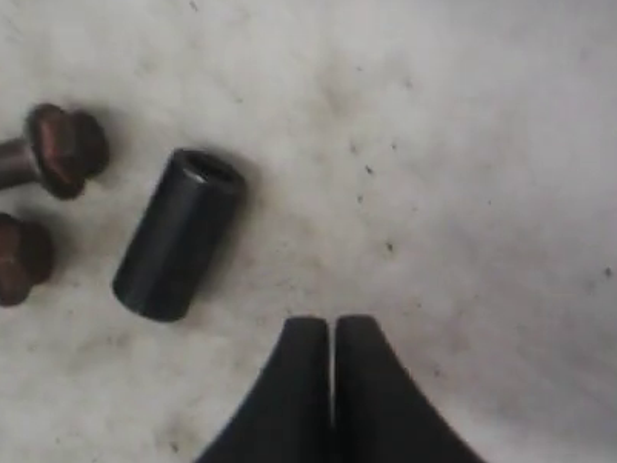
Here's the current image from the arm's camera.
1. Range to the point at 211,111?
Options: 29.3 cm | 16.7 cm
16.7 cm
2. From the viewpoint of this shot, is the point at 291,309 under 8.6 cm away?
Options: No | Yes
No
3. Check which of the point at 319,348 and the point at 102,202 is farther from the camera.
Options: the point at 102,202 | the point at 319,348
the point at 102,202
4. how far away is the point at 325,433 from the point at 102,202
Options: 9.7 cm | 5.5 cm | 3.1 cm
9.7 cm
